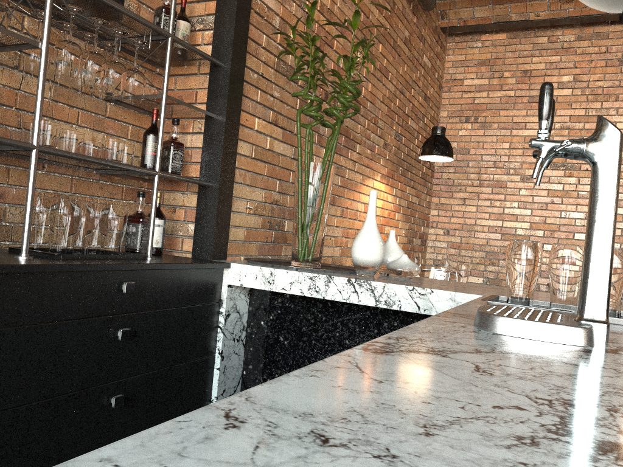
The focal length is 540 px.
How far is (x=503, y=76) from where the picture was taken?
6010mm

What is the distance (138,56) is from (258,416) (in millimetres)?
2441

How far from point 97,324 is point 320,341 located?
3.35ft

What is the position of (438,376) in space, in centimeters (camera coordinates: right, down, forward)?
(16, 18, 67)

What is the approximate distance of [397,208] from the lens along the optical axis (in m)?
5.12

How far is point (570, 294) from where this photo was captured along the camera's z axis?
162cm

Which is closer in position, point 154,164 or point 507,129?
point 154,164

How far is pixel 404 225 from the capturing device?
538 cm

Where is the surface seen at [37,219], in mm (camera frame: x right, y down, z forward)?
(-975, -49, 1920)

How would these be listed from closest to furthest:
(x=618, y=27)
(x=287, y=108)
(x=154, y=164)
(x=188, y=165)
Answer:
(x=154, y=164) → (x=188, y=165) → (x=287, y=108) → (x=618, y=27)

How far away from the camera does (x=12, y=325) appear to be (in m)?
1.57

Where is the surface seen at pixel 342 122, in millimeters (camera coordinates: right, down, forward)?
(146, -527, 2563)

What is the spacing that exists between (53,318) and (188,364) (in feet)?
2.46

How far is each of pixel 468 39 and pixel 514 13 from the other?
697mm

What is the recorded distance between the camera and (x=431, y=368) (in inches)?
28.2

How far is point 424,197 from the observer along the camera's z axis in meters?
6.02

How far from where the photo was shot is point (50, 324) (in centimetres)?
168

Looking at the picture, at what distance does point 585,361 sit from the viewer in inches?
34.3

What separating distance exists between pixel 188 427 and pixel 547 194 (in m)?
5.97

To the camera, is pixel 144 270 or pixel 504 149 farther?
pixel 504 149

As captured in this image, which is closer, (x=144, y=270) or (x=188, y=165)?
(x=144, y=270)

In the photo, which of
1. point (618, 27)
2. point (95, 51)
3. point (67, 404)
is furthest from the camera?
point (618, 27)

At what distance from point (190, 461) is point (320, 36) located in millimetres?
2482
